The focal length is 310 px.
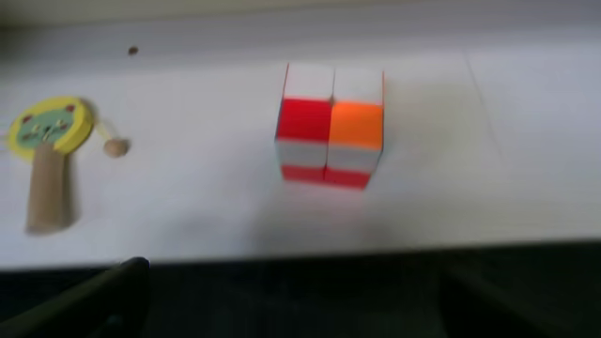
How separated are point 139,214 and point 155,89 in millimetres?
101

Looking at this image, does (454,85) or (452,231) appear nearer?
(452,231)

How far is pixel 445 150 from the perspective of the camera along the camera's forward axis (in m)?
0.209

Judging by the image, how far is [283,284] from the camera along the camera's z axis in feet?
0.827

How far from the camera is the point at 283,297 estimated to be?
24.9 centimetres

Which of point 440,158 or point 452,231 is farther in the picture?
point 440,158

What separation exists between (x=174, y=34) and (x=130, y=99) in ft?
0.239

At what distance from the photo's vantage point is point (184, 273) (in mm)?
259

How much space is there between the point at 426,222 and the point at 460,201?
0.027 meters

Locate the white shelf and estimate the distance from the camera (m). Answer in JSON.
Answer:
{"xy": [470, 196], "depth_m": 0.195}

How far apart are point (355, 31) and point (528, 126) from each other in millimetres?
150

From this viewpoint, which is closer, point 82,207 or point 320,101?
point 320,101

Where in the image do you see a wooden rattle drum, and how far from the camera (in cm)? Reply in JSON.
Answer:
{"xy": [47, 149], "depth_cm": 20.4}

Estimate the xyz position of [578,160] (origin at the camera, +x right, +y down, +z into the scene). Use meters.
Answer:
(0.188, -0.008, 0.205)

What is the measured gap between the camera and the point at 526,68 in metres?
0.241

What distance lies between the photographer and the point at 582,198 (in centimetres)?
19.4

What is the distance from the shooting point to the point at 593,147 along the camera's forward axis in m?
0.209

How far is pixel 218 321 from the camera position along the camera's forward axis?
0.799ft

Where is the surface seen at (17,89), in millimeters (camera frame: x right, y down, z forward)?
(-221, -65, 240)
